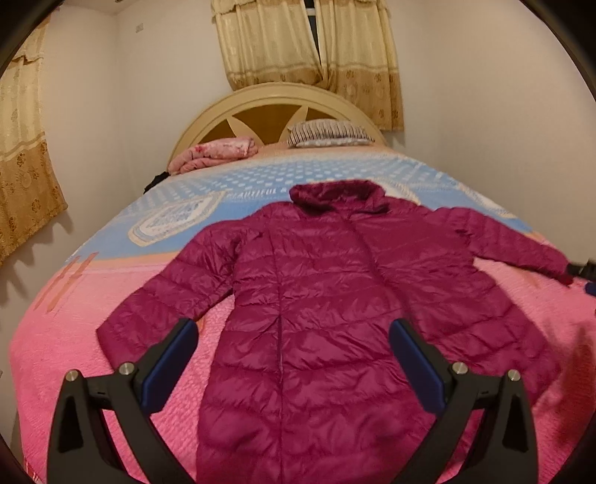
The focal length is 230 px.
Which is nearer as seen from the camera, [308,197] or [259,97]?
[308,197]

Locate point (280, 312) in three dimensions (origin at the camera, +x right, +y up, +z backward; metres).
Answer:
(-0.013, -0.070, -0.271)

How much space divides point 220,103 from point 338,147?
1.019 meters

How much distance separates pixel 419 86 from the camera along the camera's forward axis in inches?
54.25

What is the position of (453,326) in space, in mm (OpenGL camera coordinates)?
(185, -82, -202)

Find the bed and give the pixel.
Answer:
(75, 335)

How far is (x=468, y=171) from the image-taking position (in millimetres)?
1364

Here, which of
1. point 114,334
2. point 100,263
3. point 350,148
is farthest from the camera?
point 350,148

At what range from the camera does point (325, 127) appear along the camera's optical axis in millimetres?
1427

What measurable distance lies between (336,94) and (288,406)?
77.22 inches

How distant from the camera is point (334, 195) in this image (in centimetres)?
56.0

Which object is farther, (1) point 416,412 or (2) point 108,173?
(2) point 108,173

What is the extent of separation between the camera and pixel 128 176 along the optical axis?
5.621 feet

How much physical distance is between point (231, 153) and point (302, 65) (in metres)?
0.991

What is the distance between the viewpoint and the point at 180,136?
160.1cm

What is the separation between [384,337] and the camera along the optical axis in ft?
0.709

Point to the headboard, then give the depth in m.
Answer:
(275,108), 1.528 m

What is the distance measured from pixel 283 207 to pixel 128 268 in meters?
0.383

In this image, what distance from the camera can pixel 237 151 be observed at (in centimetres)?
125.5
